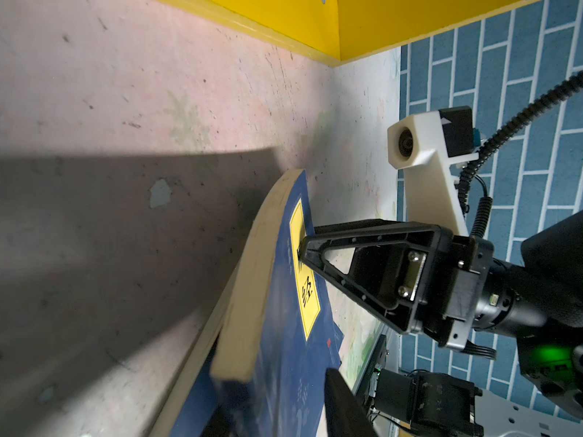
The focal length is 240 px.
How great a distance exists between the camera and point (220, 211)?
13.3 cm

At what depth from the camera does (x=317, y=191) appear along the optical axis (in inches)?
8.94

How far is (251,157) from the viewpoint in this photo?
0.152 m

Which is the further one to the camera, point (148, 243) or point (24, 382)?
point (148, 243)

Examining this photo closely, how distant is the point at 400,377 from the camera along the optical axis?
1.250ft

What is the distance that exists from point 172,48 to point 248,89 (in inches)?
1.84

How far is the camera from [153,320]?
102 millimetres

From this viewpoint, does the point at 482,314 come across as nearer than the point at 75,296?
No

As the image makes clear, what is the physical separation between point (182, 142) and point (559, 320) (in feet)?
0.735

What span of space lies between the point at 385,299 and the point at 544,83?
0.549m

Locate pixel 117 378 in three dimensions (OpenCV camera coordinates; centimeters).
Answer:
(-6.8, 5.8, 9.0)

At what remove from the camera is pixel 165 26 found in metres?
0.107

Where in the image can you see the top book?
[278, 302]

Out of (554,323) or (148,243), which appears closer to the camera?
(148,243)

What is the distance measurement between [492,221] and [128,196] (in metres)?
0.655

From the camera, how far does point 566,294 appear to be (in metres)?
0.143

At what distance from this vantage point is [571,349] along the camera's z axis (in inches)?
5.89

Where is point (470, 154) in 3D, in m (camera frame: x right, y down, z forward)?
(0.118, -0.039, 0.170)
